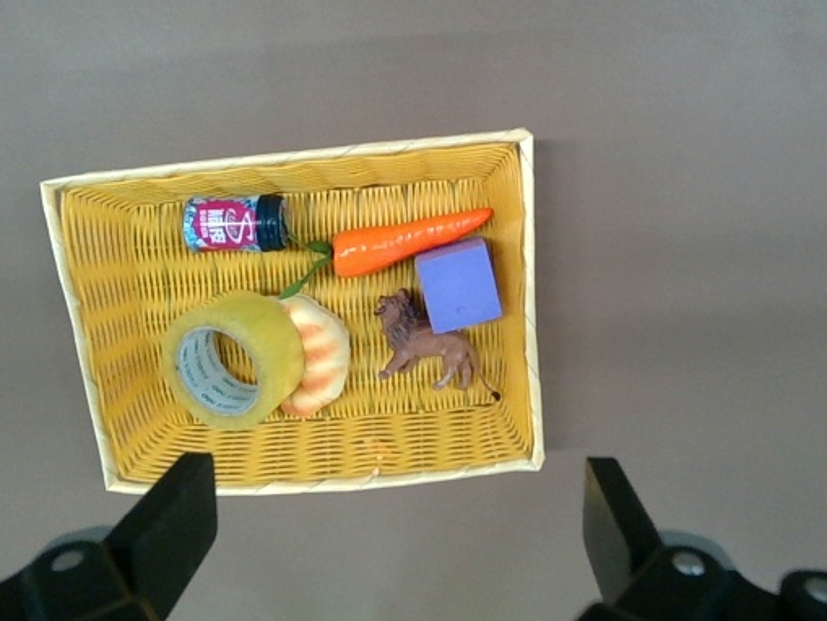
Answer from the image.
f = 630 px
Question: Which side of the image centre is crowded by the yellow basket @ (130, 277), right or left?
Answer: Left.

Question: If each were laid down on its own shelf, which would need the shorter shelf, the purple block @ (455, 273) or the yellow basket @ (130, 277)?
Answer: The purple block.

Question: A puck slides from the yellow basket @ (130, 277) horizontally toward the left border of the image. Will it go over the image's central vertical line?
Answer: No.

